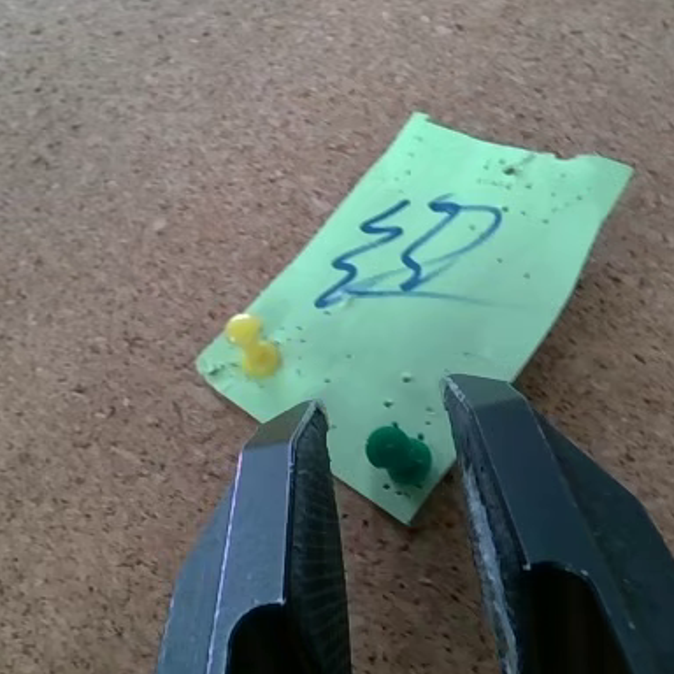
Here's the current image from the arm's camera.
End to end, the green pushpin at <397, 455> spans about 1.2 centimeters.
The yellow pushpin at <251, 346> has a depth from the camera of 13.4 centimeters.
Out of the green pushpin at <397, 455> and the green note at <441, 285>, the one further from the camera is the green note.
